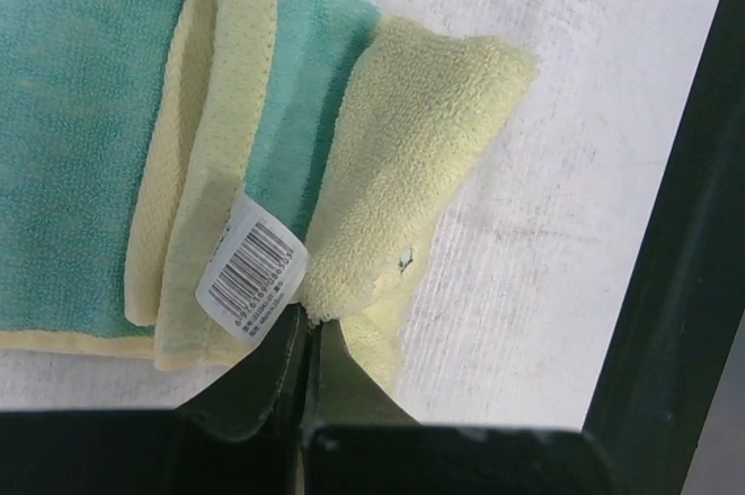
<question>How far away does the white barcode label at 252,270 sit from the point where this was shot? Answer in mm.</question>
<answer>131mm.</answer>
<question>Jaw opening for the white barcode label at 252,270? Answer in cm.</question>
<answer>2.4cm.</answer>
